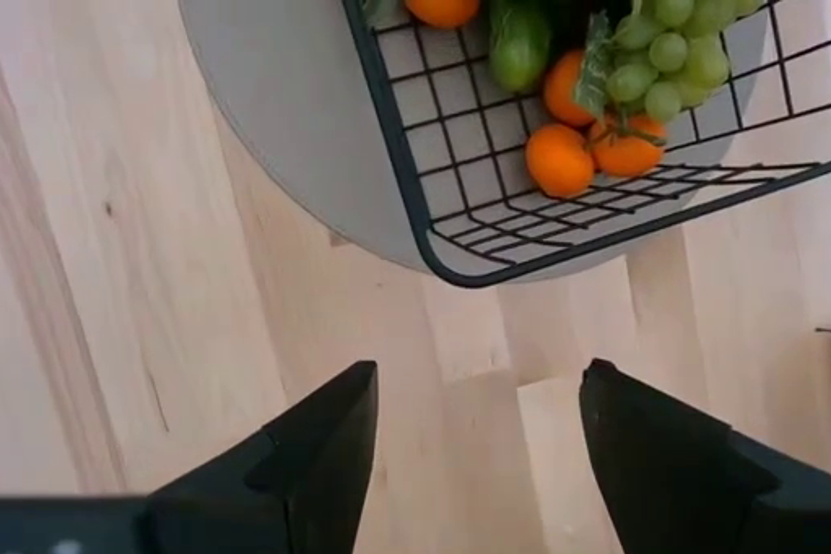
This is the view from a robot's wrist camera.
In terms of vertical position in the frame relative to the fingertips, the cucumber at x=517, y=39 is further up.
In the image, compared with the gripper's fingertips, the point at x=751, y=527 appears lower.
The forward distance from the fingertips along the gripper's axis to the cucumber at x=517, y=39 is 8.7 inches.
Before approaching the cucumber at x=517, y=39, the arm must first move 1.3 inches to the right and 3.4 inches up.
